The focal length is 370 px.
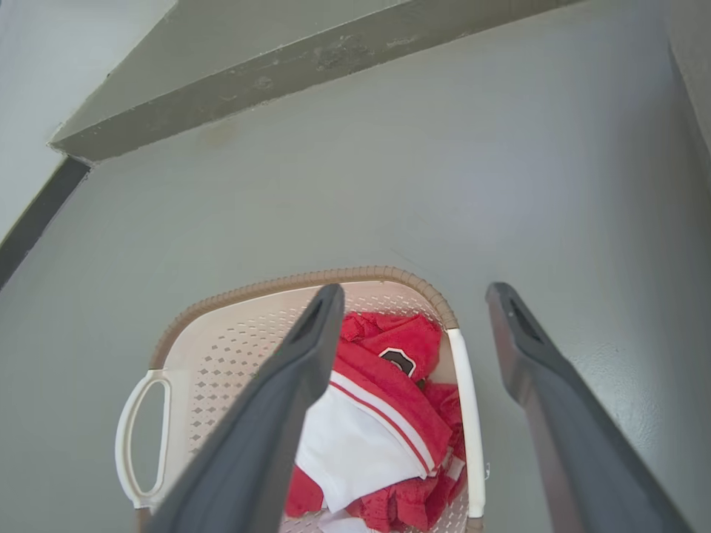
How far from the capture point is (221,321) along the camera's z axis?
14.74 inches

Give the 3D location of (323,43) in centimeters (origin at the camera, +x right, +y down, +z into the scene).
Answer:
(-4.4, -31.1, 50.9)

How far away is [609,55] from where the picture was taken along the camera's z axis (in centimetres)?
38.6

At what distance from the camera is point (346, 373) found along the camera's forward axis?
12.77 inches

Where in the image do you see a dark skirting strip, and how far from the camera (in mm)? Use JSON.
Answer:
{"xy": [8, 252], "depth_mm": 784}

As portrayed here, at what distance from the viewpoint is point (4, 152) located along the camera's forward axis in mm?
681

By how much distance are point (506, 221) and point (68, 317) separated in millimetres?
737

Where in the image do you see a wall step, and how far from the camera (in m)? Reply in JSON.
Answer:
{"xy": [282, 66], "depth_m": 0.551}

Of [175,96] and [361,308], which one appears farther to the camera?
[175,96]

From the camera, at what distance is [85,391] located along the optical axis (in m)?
0.593

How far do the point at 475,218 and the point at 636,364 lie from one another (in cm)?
21.2

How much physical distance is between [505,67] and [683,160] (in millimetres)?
238

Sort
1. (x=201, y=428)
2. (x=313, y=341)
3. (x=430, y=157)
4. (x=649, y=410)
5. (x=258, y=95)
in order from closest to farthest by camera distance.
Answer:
(x=313, y=341)
(x=649, y=410)
(x=201, y=428)
(x=430, y=157)
(x=258, y=95)

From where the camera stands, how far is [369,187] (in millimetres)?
480

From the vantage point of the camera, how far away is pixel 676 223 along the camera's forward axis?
0.305 m

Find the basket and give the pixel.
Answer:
(297, 280)

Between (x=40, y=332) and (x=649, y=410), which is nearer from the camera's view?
(x=649, y=410)

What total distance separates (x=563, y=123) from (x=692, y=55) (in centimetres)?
16.7

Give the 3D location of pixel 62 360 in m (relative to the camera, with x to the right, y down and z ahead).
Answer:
(-0.483, 0.156, 0.645)

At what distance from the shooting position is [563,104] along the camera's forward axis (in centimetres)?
39.5
